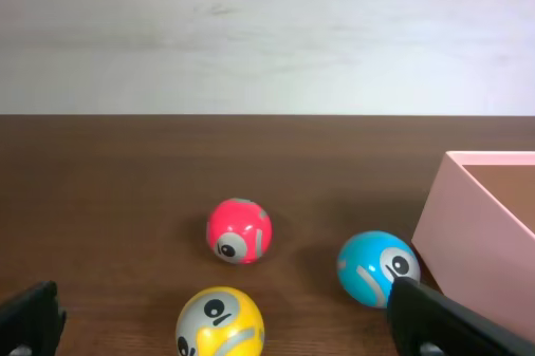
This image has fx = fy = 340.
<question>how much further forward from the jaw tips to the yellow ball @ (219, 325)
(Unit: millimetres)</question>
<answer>72</answer>
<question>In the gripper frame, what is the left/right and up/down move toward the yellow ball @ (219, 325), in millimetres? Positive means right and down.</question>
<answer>-5, 97</answer>
